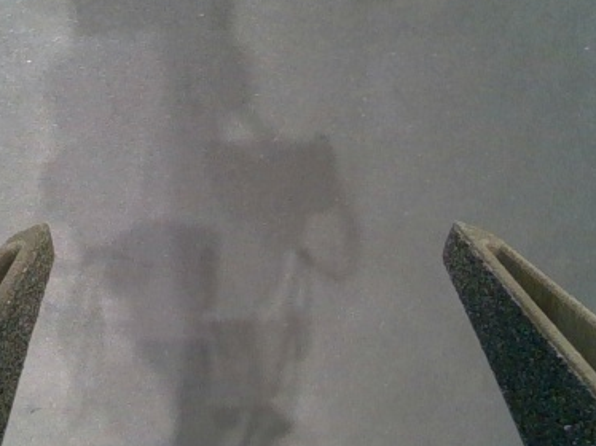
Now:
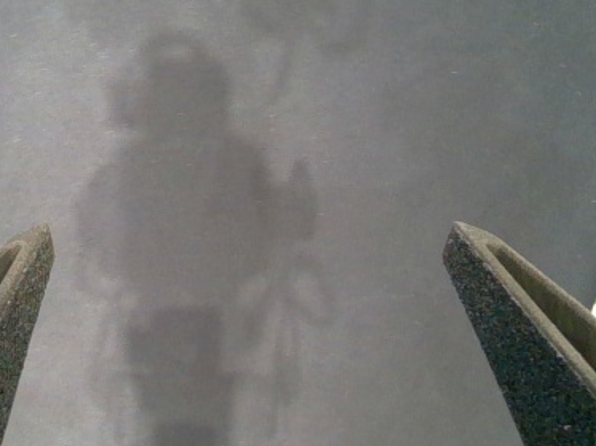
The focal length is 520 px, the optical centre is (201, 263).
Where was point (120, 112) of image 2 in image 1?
[179, 93]
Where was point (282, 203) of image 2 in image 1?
[360, 201]
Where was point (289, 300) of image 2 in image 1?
[354, 305]
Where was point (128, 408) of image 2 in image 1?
[170, 416]
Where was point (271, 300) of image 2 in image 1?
[335, 306]
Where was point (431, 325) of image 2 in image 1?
hidden
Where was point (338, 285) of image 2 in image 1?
[410, 290]
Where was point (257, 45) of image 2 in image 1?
[351, 13]
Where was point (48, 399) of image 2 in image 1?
[83, 408]
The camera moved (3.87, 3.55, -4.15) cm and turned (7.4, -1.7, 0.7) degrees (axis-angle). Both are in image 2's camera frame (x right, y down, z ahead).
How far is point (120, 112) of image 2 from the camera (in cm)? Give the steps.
Match in image 1: (179, 93)
Lens distortion: small
Without the rotation = (179, 93) rotated by (-7.4, 1.7, -0.7) degrees = (193, 165)
Shift in x = 193 - 120 = 73 px
Pixels from centre = 193 - 201 = -8 px
Depth = (focal length · move right - pixels from centre · move ahead) / shift = (520 · 3.87 - (-8) · (-4.15)) / 73 = (2012.4 - 33.2) / 73 = 1979.2 / 73 = 27.1 cm
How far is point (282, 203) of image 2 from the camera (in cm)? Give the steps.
Match in image 1: (360, 201)
Lens distortion: small
Without the rotation = (360, 201) rotated by (-7.4, 1.7, -0.7) degrees = (375, 266)
Shift in x = 375 - 282 = 93 px
Pixels from centre = 375 - 201 = 174 px
Depth = (focal length · move right - pixels from centre · move ahead) / shift = (520 · 3.87 - 174 · (-4.15)) / 93 = (2012.4 - (-722.1)) / 93 = 2734.5 / 93 = 29.4 cm
